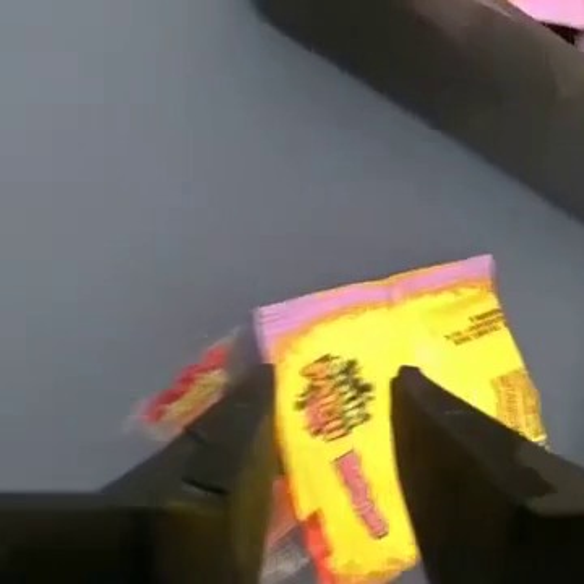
Tell me whether the yellow packet at pixel (420,318) is left or right of the end effector.
Answer: right
How much reach is still needed along the approach axis to get level with the yellow packet at pixel (420,318), in metres? Number only.
Answer: 0.042
